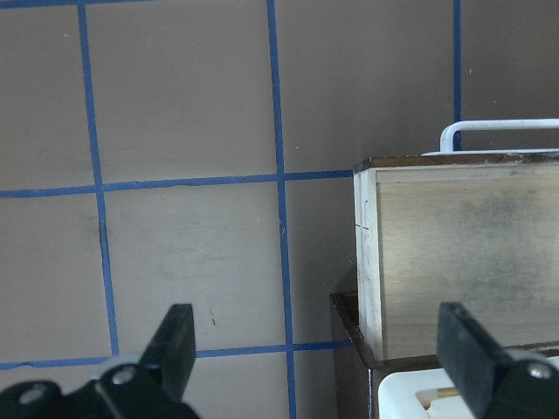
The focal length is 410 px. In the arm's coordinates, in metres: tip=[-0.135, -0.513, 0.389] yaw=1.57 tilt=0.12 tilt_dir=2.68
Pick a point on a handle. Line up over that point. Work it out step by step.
Handle: at (498, 124)
Going straight down, the gripper lands at: (285, 210)
Offset right in the image ~ 0.202 m
Offset up in the image ~ 0.095 m
Image right, in the arm's axes = (cos(yaw), sin(yaw)) = (cos(1.57), sin(1.57)) = (0.001, 1.000)
Image up, in the arm's axes = (-sin(yaw), cos(yaw)) = (-1.000, 0.001)
Move = offset right * image right + offset up * image up = 0.202 * (0.001, 1.000) + 0.095 * (-1.000, 0.001) = (-0.095, 0.202) m
Goal = tip + move = (-0.135, -0.513) + (-0.095, 0.202) = (-0.230, -0.311) m
Length of the move = sqrt((-0.095)**2 + 0.202**2) = 0.223 m
Lined up already (within 0.02 m)? 0.223 >= 0.02, so no
